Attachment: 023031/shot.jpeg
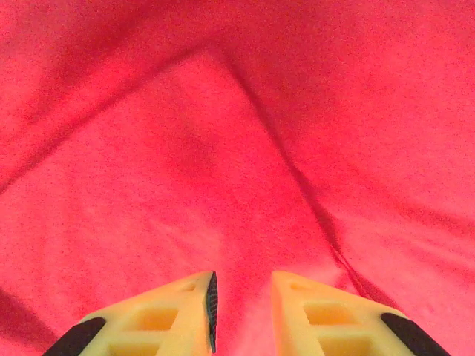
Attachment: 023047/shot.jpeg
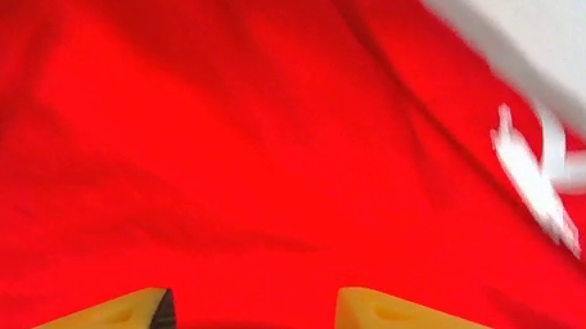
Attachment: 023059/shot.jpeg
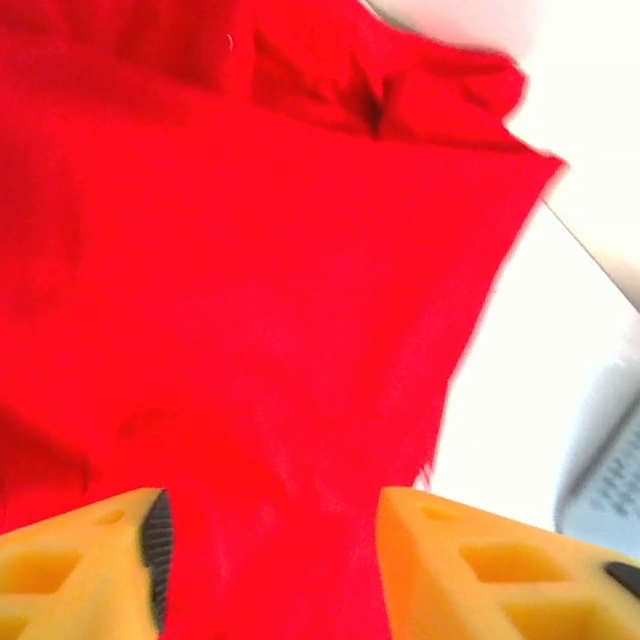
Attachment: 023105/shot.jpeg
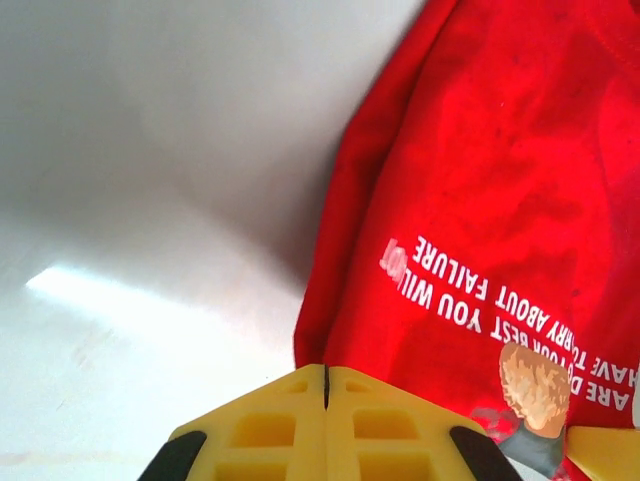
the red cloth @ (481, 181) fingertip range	10.0 cm
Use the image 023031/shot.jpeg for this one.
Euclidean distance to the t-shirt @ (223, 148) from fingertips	5.0 cm
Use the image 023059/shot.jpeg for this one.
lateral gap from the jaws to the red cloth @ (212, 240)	1.9 cm to the left
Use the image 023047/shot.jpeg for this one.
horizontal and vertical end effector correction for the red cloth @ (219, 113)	1.0 cm to the left, then 0.5 cm up
